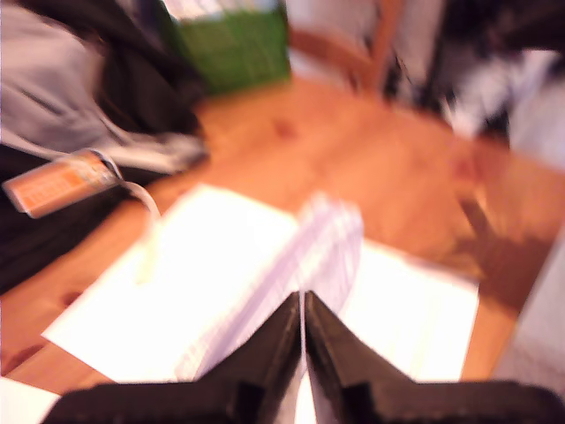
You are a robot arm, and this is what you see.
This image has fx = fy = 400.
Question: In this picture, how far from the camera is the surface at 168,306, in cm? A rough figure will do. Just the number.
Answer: 34

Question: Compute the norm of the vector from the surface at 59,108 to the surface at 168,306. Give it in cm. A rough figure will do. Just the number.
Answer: 26

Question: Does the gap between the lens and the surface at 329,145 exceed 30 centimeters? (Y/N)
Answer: Y

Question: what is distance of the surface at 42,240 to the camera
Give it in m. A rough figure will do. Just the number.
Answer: 0.37

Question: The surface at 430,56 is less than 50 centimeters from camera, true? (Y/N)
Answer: N

